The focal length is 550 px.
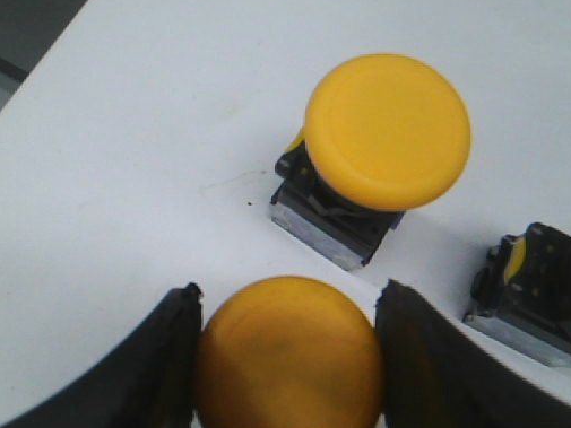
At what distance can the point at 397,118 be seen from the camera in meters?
0.126

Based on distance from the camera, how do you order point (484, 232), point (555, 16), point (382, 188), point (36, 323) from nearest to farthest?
point (382, 188)
point (36, 323)
point (484, 232)
point (555, 16)

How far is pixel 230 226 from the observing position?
7.61 inches

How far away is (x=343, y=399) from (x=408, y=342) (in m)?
0.018

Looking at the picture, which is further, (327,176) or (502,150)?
(502,150)

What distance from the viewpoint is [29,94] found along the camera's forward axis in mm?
199

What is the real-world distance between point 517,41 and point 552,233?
0.330 ft

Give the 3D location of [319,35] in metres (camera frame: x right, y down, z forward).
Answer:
(0.013, -0.071, 0.218)

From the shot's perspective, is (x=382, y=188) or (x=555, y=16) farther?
(x=555, y=16)

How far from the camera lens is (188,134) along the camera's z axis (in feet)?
0.660

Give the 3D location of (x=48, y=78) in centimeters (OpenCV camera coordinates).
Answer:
(-8.6, -4.9, 20.2)

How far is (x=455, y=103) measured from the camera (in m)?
0.129

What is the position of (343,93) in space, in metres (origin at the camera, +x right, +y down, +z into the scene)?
(0.013, -0.028, 0.127)

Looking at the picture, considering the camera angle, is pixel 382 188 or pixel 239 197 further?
pixel 239 197

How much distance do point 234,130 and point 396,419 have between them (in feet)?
0.409

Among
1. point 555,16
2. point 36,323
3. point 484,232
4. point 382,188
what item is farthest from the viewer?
point 555,16

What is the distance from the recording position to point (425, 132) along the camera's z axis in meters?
0.126

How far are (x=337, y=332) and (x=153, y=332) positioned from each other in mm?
36

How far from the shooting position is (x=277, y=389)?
10.7 centimetres

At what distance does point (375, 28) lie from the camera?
0.221 meters

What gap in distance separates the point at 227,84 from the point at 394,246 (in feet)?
0.283

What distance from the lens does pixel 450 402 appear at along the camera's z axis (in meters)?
0.083
